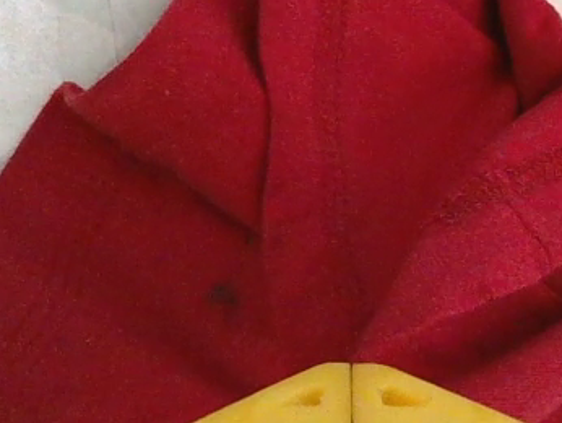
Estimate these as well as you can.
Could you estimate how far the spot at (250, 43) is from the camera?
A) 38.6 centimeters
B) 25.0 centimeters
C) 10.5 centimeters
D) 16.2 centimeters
D
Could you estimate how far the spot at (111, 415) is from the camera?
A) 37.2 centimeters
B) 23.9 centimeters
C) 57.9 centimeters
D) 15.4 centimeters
D
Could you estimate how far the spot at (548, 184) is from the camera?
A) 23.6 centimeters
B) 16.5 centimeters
B
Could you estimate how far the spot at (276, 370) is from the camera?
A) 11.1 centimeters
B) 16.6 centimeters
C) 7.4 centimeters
B
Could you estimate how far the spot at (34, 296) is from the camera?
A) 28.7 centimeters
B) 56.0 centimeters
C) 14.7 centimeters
C
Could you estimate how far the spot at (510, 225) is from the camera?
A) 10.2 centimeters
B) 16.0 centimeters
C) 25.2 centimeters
B
